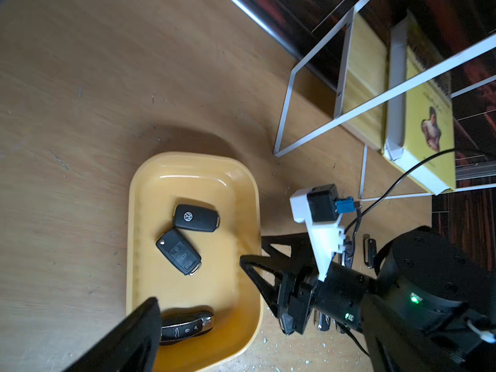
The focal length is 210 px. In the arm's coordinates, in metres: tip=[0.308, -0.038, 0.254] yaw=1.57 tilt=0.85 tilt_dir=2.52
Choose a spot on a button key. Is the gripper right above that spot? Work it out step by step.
Button key: at (179, 250)
Where the gripper would land: (165, 256)
Offset right in the image ≈ 0.016 m
Offset up in the image ≈ 0.006 m
Image right, in the arm's axes = (cos(yaw), sin(yaw)) = (cos(1.57), sin(1.57)) = (0.001, 1.000)
Image up, in the arm's axes = (-sin(yaw), cos(yaw)) = (-1.000, 0.001)
Move = offset right × image right + offset up × image up = 0.016 × (0.001, 1.000) + 0.006 × (-1.000, 0.001) = (-0.006, 0.016) m
Goal = tip + move = (0.308, -0.038) + (-0.006, 0.016) = (0.302, -0.022) m
Length of the move = √((-0.006)² + 0.016²) = 0.017 m
Lined up (within 0.02 m)? 0.017 < 0.02, so yes
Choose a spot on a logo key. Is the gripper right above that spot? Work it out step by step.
Logo key: at (196, 217)
Where the gripper would land: (165, 256)
Offset right in the image ≈ 0.037 m
Offset up in the image ≈ 0.050 m
Image right, in the arm's axes = (cos(yaw), sin(yaw)) = (cos(1.57), sin(1.57)) = (0.001, 1.000)
Image up, in the arm's axes = (-sin(yaw), cos(yaw)) = (-1.000, 0.001)
Move = offset right × image right + offset up × image up = 0.037 × (0.001, 1.000) + 0.050 × (-1.000, 0.001) = (-0.050, 0.037) m
Goal = tip + move = (0.308, -0.038) + (-0.050, 0.037) = (0.258, -0.001) m
Length of the move = √((-0.050)² + 0.037²) = 0.062 m
Lined up (within 0.02 m)? 0.062 ≥ 0.02, so no
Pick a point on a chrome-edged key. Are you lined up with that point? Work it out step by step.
Chrome-edged key: at (185, 325)
Where the gripper would land: (165, 256)
Offset right in the image ≈ 0.030 m
Offset up in the image ≈ -0.086 m
Image right, in the arm's axes = (cos(yaw), sin(yaw)) = (cos(1.57), sin(1.57)) = (0.001, 1.000)
Image up, in the arm's axes = (-sin(yaw), cos(yaw)) = (-1.000, 0.001)
Move = offset right × image right + offset up × image up = 0.030 × (0.001, 1.000) + (-0.086) × (-1.000, 0.001) = (0.086, 0.030) m
Goal = tip + move = (0.308, -0.038) + (0.086, 0.030) = (0.394, -0.008) m
Length of the move = √(0.086² + 0.030²) = 0.091 m
Lined up (within 0.02 m)? 0.091 ≥ 0.02, so no
